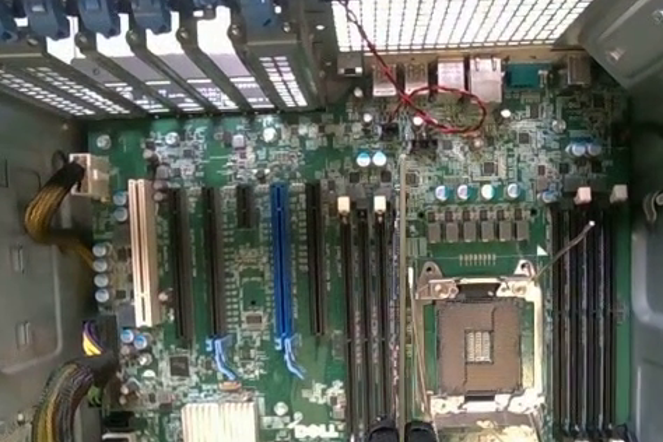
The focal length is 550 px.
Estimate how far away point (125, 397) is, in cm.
32.9
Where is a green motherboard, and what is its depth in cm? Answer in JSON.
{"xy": [347, 266], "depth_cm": 32.8}
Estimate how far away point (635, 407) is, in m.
0.324
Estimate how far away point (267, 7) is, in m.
0.204
